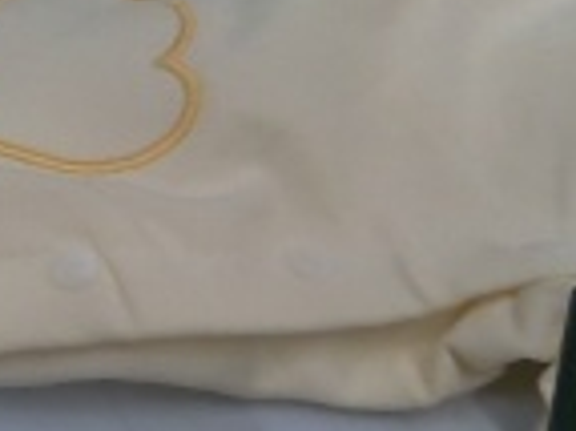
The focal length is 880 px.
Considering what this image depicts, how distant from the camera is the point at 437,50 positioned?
0.20 meters

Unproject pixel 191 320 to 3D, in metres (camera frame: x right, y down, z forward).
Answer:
(-0.017, 0.018, 0.148)

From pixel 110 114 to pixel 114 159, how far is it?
0.034 ft

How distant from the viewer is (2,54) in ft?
0.60

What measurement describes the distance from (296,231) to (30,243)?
50 millimetres

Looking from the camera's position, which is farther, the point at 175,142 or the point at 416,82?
the point at 416,82

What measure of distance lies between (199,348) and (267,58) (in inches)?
2.46

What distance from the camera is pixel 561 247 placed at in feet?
0.55

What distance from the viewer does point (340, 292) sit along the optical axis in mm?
161

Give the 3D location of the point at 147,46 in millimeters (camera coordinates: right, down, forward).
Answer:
(-30, -35, 184)

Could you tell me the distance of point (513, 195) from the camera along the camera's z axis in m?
0.18

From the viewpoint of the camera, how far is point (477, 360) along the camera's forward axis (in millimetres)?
157

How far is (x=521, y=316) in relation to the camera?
6.16 inches

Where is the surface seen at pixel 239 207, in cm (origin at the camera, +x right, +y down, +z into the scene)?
(-1.0, -0.1, 16.7)

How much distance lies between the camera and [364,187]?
7.00 inches

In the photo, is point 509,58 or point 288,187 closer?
point 288,187

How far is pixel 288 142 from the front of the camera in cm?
17.5

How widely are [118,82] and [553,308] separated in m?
0.09

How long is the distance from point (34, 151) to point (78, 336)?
0.04 metres

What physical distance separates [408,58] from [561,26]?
3.9cm

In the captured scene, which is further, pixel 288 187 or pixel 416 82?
pixel 416 82
